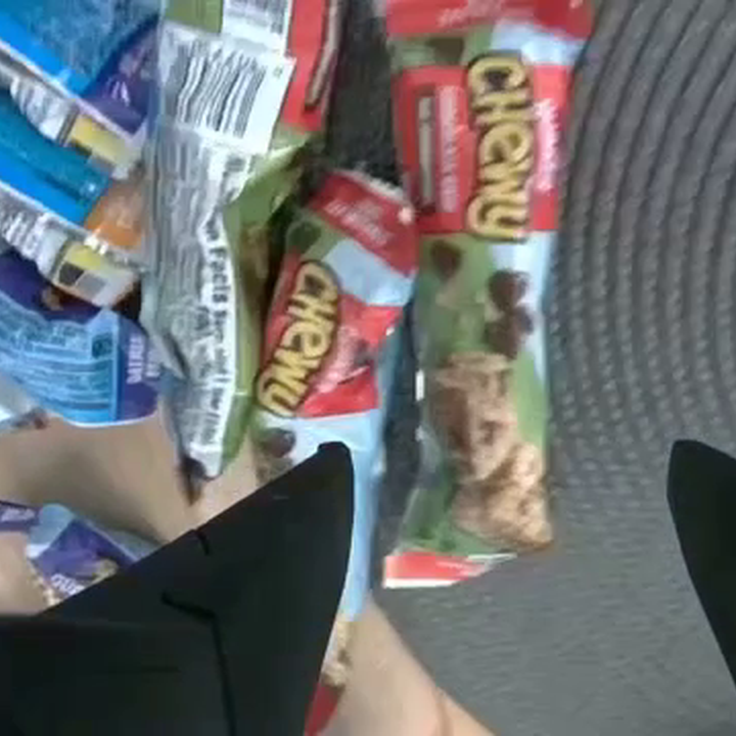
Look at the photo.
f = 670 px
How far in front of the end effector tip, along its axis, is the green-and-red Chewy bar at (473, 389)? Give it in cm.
Approx. 2.9cm.
